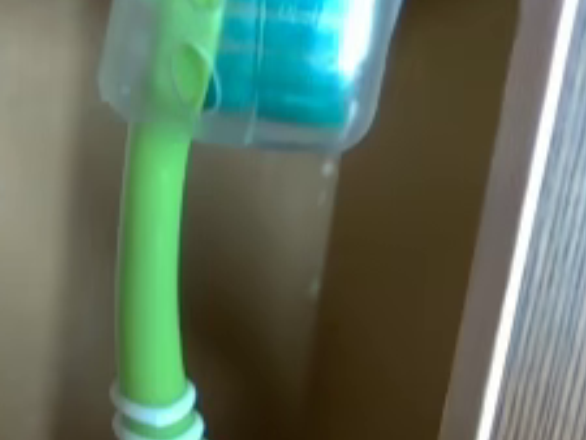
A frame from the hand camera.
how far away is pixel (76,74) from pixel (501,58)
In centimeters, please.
It's about 11.5 cm.

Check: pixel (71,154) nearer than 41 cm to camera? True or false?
True

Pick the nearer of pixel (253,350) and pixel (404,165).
Pixel (404,165) is in front.

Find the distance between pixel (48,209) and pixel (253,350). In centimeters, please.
I'd say 6.9 cm.

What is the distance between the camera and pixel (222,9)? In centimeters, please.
Pixel (222,9) sits about 7.4 cm away.

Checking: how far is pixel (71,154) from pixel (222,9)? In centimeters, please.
Around 15.3 cm, point to point.

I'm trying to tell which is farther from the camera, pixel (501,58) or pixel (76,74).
Pixel (76,74) is deeper.

